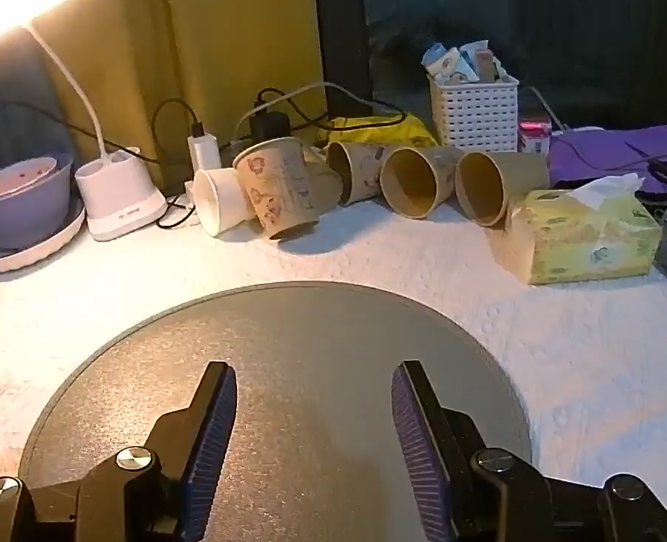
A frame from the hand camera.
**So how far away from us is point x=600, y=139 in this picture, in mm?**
500 mm.

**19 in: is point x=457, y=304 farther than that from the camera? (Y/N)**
N.

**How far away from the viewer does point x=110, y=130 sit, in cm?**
50.9 cm.

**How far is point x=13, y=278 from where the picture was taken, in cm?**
42.9 cm.

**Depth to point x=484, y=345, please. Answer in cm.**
30.3 cm.

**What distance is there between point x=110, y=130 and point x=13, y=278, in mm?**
221 mm.

